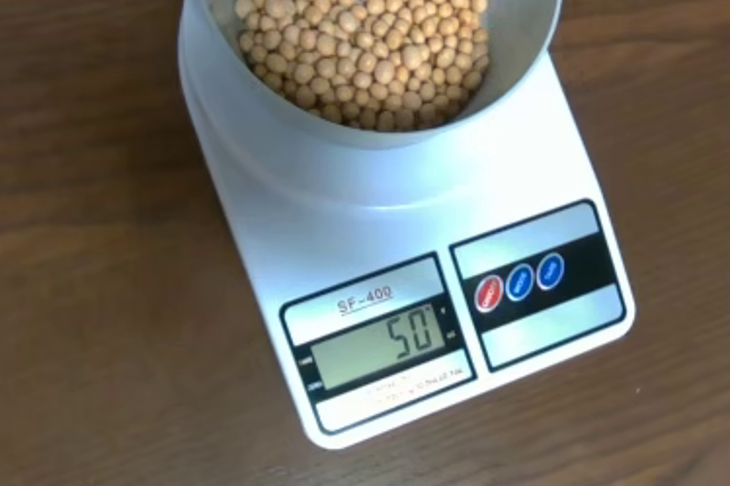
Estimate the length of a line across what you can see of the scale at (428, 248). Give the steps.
Real size ≈ 15.0 cm
Opposite edges: (231, 226), (566, 106)
Apparent size = √((566 − 231)² + (226 − 106)²) = 356 px
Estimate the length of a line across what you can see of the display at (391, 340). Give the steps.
Real size ≈ 5.1 cm
Opposite edges: (319, 367), (438, 324)
Apparent size = √((438 − 319)² + (367 − 324)²) = 127 px
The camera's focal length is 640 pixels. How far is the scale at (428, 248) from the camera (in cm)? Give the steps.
Distance from the camera = focal length × real size / apparent size = 640 × 15.0 / 356 = 27.0 cm
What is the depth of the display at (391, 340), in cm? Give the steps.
Distance from the camera = focal length × real size / apparent size = 640 × 5.1 / 127 = 25.7 cm
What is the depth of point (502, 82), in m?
0.224
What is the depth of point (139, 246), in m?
0.261
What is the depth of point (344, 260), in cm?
25.1
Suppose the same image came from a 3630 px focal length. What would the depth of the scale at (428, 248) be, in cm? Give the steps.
Distance from the camera = focal length × real size / apparent size = 3630 × 15.0 / 356 = 152.9 cm
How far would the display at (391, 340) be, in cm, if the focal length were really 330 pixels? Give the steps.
Distance from the camera = focal length × real size / apparent size = 330 × 5.1 / 127 = 13.3 cm
